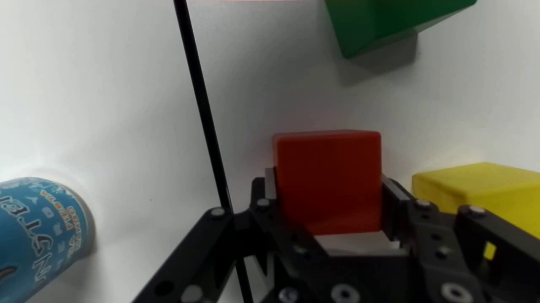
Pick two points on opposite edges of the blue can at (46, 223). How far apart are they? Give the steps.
Real size ≈ 5.9 cm
Edges: (46, 179), (46, 283)
Size in the image = 283 - 179 = 104 px
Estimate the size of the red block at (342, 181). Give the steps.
Real size ≈ 5.1 cm
Edges: (277, 185), (381, 179)
Size in the image = √((381 - 277)² + (185 - 179)²) = 104 px
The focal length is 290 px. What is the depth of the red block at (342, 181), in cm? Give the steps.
Depth = focal length × real size / size in the image = 290 × 5.1 / 104 = 14.2 cm
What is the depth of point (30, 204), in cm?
15.0
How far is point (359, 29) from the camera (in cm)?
14.4
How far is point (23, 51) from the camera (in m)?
0.17
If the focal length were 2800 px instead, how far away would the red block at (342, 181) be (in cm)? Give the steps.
Depth = focal length × real size / size in the image = 2800 × 5.1 / 104 = 137.3 cm
